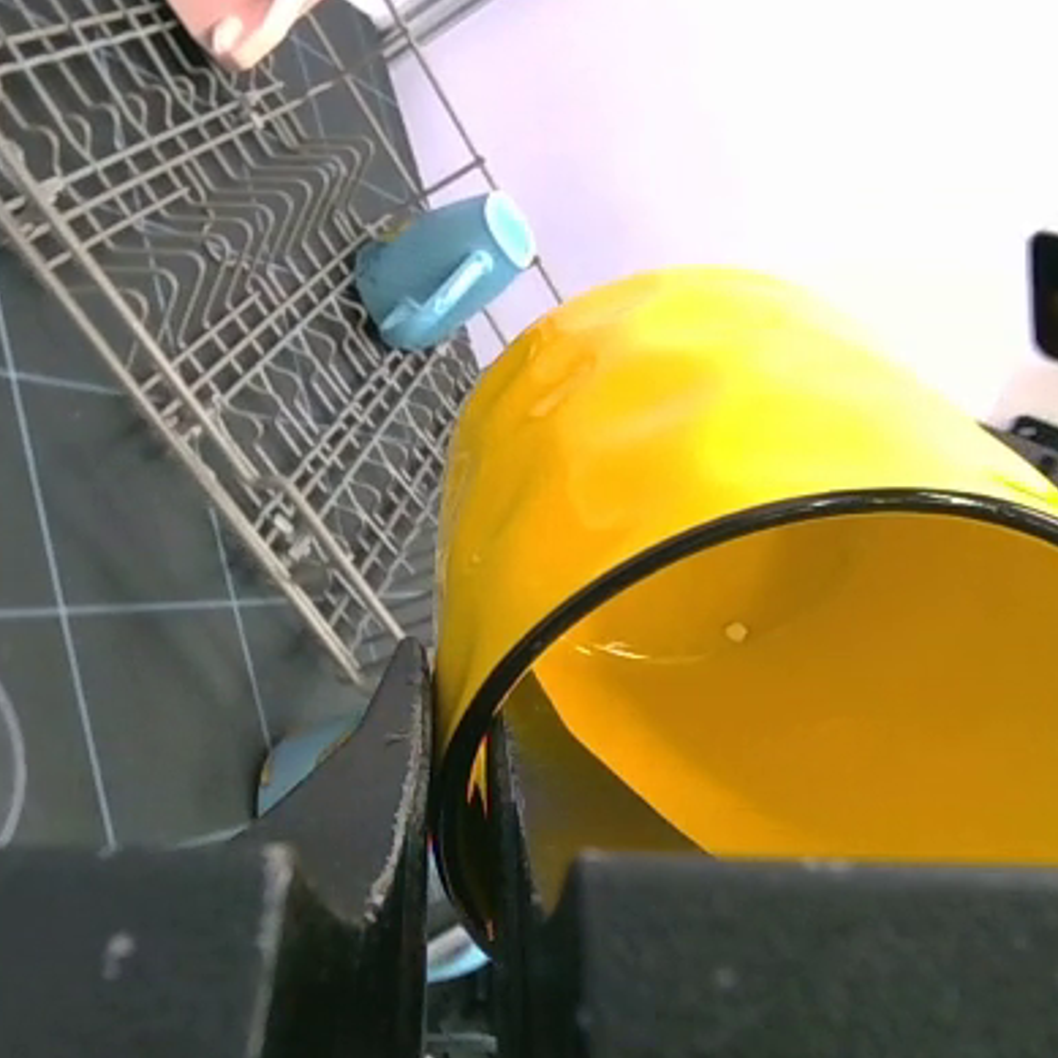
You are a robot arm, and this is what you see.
Input: If you cut the photo in half but wanted to keep the glossy yellow mug at pixel x=787, y=594, which half would you keep, right or left?
Output: Right
Input: When the glossy yellow mug at pixel x=787, y=594 is dragged toward the photo's centre, which side of it trails, left or right?
Output: Right
